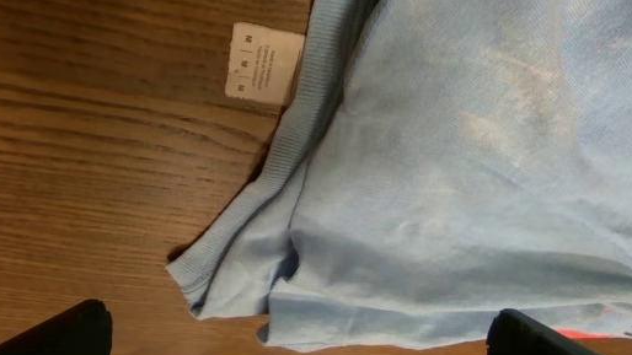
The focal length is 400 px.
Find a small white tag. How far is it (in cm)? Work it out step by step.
Pixel: (267, 49)
Opposite edges: (257, 101), (269, 28)
Apparent span = sqrt((269 - 257)**2 + (101 - 28)**2) = 74 px
Physical span ~ 2.6 cm
Depth = focal length * physical span / apparent span = 400 * 2.6 / 74 = 14.1 cm
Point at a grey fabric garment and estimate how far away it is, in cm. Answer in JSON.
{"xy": [488, 193], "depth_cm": 18.4}
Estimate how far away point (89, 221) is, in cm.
17.6
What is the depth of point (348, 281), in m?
0.214
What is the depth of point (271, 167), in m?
0.166
